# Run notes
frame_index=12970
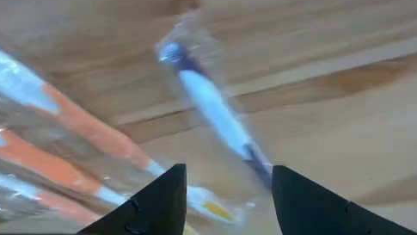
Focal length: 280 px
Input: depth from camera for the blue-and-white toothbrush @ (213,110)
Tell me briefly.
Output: Depth: 14.1 cm.
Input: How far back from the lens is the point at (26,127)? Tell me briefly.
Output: Maybe 12.5 cm.
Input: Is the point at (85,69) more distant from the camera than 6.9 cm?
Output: yes
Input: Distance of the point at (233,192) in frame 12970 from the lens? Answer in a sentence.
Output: That's 17.3 cm.
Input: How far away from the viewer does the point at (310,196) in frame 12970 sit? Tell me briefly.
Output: Approximately 7.5 cm.
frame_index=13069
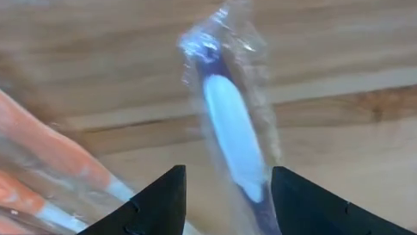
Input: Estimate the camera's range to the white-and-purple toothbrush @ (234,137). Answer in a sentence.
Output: I'd say 11.0 cm.
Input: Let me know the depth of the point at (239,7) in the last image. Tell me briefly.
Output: Somewhere near 8.6 cm.
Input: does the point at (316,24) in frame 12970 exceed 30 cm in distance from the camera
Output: no
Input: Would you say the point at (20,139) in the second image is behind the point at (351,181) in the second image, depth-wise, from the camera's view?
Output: no
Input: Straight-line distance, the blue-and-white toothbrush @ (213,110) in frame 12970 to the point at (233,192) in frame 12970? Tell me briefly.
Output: Straight line: 6.0 cm.
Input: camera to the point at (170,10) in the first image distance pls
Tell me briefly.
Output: Maybe 11.5 cm.
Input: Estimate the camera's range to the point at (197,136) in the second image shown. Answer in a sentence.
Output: That's 10.9 cm.
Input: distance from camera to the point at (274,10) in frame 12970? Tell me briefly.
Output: Depth: 12.3 cm.
